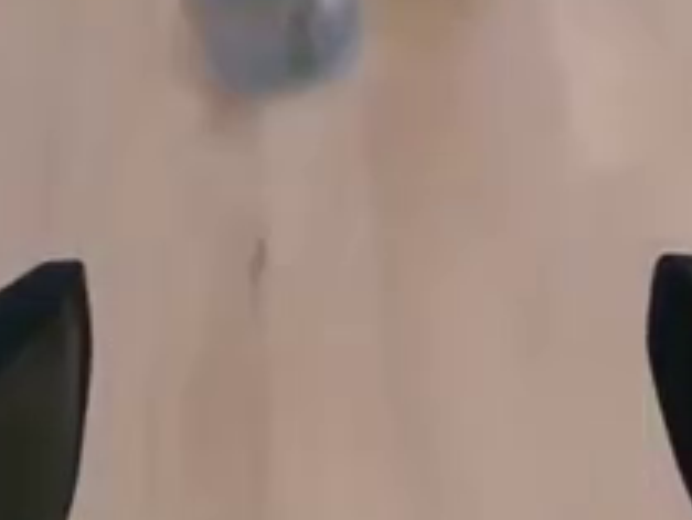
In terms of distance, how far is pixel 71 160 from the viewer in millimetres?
484

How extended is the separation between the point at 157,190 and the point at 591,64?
0.695 feet

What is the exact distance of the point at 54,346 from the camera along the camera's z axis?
92mm

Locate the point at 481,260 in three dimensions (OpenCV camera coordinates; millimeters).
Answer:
(56, -1, 460)

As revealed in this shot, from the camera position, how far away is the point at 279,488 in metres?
0.412

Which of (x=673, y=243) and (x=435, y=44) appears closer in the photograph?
(x=673, y=243)

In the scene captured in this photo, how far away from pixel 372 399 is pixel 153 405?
3.37 inches

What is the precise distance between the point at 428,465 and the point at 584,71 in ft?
0.675

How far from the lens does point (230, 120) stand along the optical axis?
49.5 centimetres

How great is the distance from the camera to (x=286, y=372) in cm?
43.5

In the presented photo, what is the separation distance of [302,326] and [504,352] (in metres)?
0.081

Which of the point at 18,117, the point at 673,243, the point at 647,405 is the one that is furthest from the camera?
the point at 18,117

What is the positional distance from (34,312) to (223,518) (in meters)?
0.328

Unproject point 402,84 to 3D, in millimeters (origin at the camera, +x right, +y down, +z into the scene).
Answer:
(26, -83, 506)

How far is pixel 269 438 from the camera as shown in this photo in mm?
421

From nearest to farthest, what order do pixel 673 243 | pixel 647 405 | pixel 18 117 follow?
pixel 647 405 → pixel 673 243 → pixel 18 117

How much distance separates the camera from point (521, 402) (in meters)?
0.429

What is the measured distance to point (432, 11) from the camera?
1.733 feet

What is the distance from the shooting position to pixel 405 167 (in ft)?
1.582

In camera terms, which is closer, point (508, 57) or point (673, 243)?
point (673, 243)

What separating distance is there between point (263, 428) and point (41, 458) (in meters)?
0.336

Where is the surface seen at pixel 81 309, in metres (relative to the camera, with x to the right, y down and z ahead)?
(-0.025, 0.005, 0.100)
